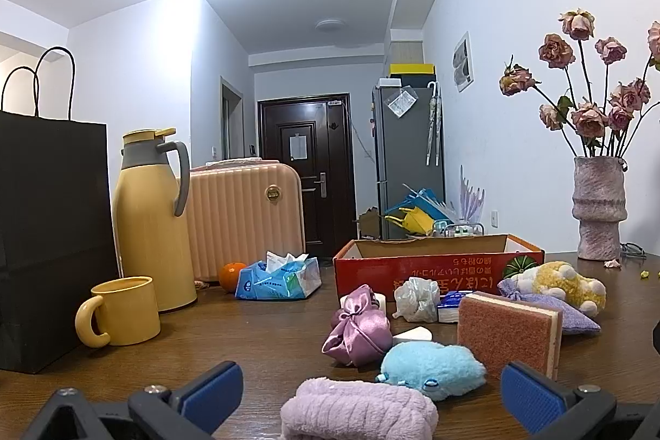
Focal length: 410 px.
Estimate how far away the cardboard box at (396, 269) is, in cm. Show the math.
True size ≈ 26.5 cm
Endpoints: (334, 272), (506, 265)
Size in pixels = √((506 - 334)² + (272 - 265)²) = 172 px
Distance from the camera = focal length × true size / size in pixels = 410 × 26.5 / 172 = 63.2 cm
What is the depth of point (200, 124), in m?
2.95
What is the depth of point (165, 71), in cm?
260.6
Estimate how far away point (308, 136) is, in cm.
487.2
